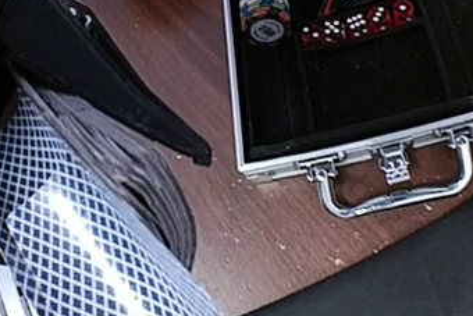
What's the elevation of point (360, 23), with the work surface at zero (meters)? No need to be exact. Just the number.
0.02

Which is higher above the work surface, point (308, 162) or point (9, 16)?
point (9, 16)

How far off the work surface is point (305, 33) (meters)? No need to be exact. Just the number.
0.02

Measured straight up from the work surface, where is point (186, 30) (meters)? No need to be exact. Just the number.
0.00

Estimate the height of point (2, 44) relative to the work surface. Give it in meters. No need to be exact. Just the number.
0.25

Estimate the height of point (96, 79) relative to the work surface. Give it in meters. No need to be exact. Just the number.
0.22

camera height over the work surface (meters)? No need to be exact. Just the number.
0.32

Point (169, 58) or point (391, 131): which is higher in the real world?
point (391, 131)

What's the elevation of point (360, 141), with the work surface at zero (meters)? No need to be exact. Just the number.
0.03

